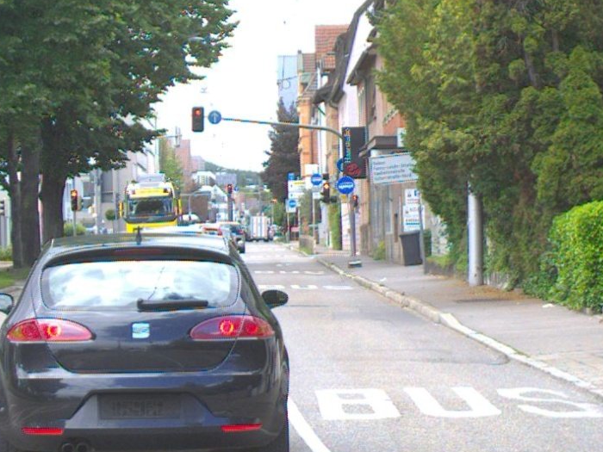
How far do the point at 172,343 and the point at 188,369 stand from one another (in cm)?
17

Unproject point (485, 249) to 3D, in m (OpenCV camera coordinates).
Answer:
(4.06, 0.51, 65.50)

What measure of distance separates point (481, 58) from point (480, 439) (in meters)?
30.7

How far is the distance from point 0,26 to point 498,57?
938 inches

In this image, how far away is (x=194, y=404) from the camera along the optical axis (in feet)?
53.0

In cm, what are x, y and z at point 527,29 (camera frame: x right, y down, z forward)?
(357, -308, 4686)

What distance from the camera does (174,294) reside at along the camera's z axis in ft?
53.3

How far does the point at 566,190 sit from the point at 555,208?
1859 millimetres

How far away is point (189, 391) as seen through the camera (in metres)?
16.2

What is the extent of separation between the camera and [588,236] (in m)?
45.0

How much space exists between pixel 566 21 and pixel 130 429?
31.1m

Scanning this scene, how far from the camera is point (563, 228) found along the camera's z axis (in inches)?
1886

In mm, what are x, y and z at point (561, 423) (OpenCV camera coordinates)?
(1829, 1378, 20831)

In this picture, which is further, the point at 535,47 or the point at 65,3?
the point at 65,3

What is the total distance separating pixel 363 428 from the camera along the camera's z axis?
802 inches

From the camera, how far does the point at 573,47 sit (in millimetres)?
46988

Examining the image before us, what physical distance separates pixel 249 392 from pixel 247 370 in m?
0.12

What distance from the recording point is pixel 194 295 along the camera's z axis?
53.5 feet

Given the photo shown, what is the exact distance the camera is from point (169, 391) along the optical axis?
16.2 m
